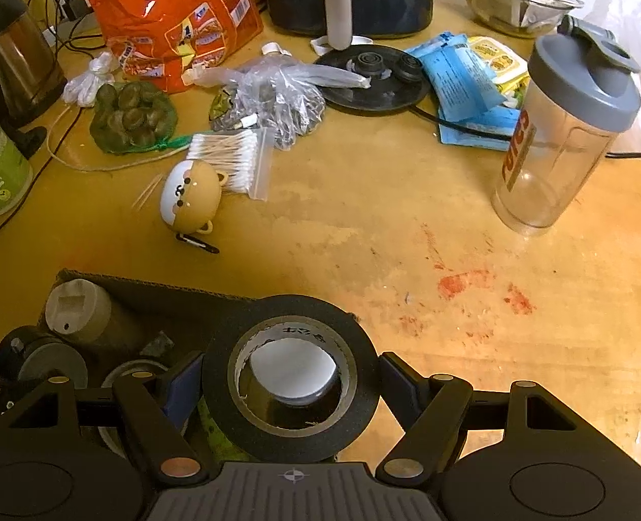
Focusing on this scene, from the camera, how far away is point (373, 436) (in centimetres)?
25.4

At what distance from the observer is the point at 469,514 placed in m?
0.045

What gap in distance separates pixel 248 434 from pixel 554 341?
0.914 feet

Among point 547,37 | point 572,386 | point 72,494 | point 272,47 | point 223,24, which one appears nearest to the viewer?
point 72,494

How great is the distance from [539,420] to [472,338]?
220 mm

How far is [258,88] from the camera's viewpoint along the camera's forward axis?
382mm

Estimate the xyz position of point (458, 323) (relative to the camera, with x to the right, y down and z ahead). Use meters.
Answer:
(0.112, 0.050, 0.292)

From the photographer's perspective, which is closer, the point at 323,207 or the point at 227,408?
the point at 227,408

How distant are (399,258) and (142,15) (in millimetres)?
382

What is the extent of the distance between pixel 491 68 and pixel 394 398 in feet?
1.471

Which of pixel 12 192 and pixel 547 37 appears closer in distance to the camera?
pixel 547 37

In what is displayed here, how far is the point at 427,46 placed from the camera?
44.8 centimetres

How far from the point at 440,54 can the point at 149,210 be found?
15.24 inches

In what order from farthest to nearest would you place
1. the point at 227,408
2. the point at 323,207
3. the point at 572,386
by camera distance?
the point at 323,207
the point at 572,386
the point at 227,408

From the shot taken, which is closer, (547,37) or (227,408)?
(227,408)

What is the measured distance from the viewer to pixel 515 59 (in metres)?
0.391

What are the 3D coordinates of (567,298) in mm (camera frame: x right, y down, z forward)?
(226, 33, 293)

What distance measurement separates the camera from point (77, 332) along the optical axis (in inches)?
8.51

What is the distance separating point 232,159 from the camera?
361 mm

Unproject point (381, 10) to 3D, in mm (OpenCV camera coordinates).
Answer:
(93, -353, 451)

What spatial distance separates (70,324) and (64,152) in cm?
35.1

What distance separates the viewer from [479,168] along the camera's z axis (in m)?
0.367

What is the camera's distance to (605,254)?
0.311 metres
